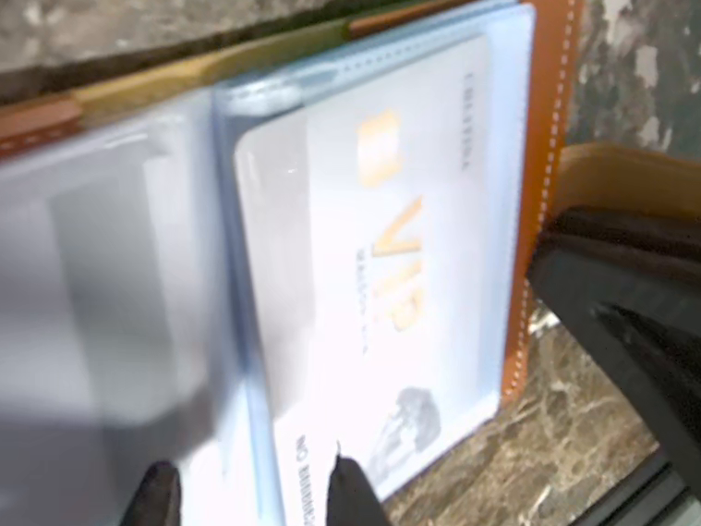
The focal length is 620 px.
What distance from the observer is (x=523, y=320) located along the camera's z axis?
0.162m

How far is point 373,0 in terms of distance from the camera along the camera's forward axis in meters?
0.102

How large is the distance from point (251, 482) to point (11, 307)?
0.059 metres

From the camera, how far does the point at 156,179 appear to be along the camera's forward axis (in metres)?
0.082

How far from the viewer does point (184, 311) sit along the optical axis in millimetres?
94

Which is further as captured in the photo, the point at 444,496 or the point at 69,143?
the point at 444,496

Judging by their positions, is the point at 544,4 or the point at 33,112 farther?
the point at 544,4

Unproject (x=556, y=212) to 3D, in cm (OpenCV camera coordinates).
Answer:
(4.7, -1.3, 15.7)

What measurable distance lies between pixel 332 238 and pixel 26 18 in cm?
5.7

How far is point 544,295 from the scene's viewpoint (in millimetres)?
159

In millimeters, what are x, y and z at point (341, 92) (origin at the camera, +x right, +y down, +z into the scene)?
(-2, -25, 95)

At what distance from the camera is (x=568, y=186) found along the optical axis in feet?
0.512

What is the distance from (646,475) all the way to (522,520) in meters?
0.085

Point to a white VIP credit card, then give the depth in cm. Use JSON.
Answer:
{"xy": [378, 276], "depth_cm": 11.7}

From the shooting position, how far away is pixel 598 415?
0.236m

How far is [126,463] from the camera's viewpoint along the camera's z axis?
9.7 centimetres

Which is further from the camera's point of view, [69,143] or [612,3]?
[612,3]
